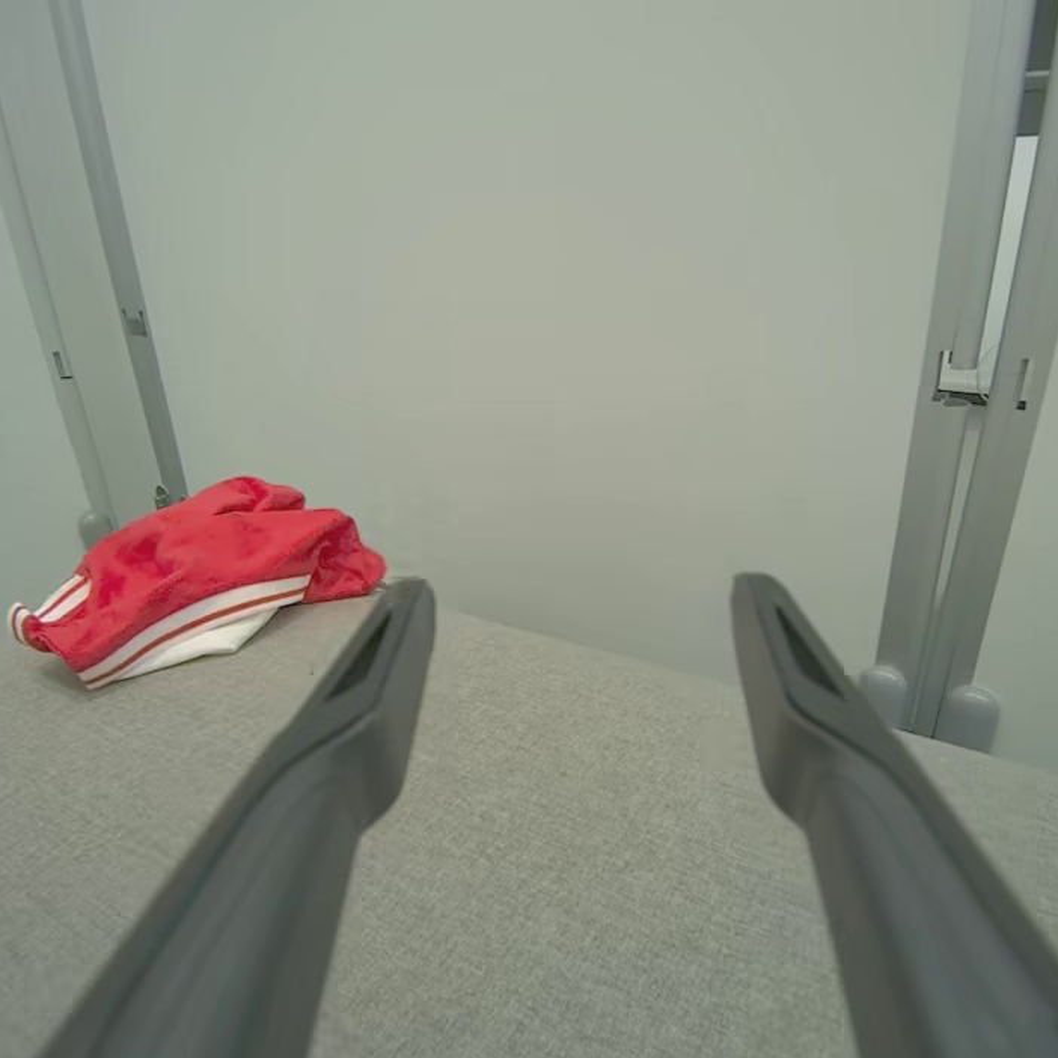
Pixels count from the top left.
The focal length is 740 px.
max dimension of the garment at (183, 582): 194 mm.
